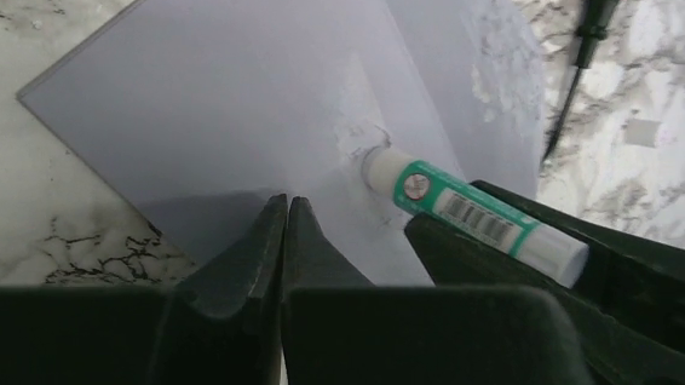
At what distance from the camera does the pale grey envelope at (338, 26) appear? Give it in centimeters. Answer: 16.3 centimetres.
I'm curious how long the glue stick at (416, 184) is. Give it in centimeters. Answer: 7.9 centimetres.
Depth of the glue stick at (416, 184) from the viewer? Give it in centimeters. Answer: 16.4 centimetres.
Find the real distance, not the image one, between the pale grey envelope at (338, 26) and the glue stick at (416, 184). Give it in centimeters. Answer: 6.1 centimetres.
